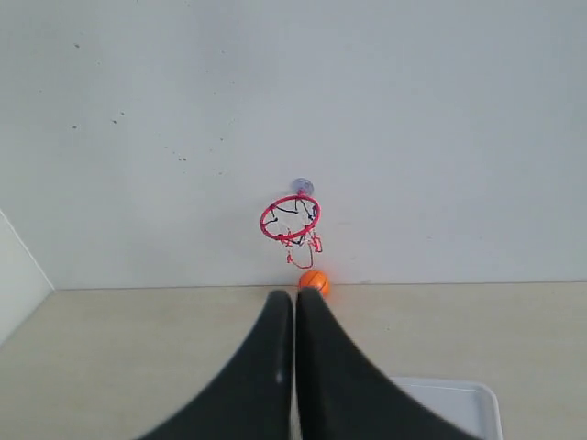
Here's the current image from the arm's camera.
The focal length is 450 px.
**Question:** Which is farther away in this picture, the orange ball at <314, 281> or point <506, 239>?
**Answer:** the orange ball at <314, 281>

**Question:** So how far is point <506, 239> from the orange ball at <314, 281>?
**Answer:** 34.3 cm

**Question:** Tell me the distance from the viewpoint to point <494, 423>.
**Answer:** 59.9 cm

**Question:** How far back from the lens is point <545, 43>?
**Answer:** 56.4 cm

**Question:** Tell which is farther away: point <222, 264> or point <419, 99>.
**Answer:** point <222, 264>

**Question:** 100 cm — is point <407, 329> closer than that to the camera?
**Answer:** yes

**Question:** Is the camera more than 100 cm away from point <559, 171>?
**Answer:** no

